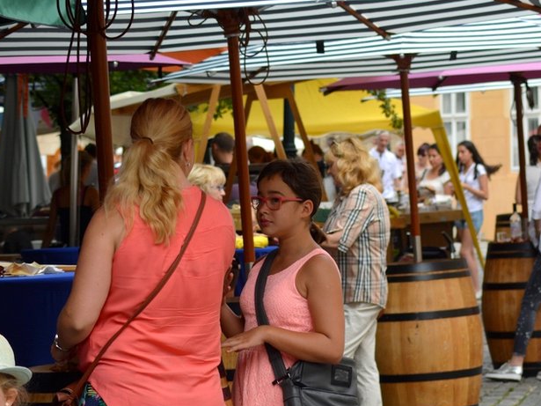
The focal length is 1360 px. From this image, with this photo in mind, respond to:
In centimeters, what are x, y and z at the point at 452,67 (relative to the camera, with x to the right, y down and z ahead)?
(152, -113, 1133)

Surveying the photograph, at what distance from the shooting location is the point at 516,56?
36.0 ft

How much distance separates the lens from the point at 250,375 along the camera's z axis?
4697mm

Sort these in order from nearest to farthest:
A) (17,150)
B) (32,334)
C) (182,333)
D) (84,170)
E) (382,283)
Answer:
(182,333) < (32,334) < (382,283) < (84,170) < (17,150)

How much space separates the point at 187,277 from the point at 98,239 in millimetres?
277

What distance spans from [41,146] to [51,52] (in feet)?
113

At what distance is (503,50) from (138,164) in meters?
7.57

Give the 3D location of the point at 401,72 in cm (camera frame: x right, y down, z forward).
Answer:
(92, -92, 959)

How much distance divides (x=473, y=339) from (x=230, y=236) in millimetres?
4618

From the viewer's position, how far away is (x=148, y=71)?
60.5ft

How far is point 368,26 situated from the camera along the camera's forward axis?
7.86m

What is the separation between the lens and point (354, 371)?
184 inches

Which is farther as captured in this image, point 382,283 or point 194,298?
point 382,283

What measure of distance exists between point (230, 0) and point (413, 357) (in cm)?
335

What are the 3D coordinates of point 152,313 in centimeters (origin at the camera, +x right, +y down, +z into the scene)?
(-33, 31, 388)

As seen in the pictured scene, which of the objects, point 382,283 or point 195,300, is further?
point 382,283

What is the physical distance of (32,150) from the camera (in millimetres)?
16781

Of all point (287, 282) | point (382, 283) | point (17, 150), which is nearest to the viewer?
point (287, 282)

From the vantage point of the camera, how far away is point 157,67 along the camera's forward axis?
38.7ft

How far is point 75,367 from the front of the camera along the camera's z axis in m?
4.10

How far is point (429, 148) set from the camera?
19.4 metres

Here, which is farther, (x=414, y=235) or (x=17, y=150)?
(x=17, y=150)

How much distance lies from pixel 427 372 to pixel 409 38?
239 centimetres
